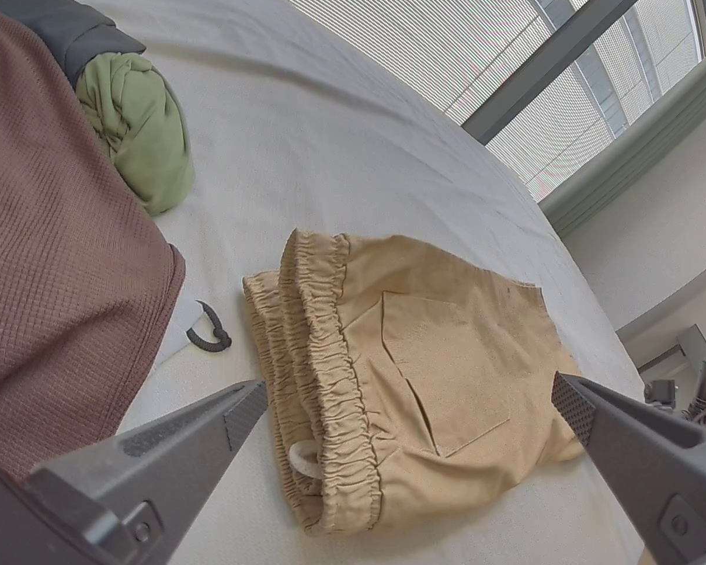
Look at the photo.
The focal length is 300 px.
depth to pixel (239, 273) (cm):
20.4
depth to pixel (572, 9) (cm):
77.2
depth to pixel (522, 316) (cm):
39.8
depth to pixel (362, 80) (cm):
62.3
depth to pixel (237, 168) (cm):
24.8
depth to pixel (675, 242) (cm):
117.7
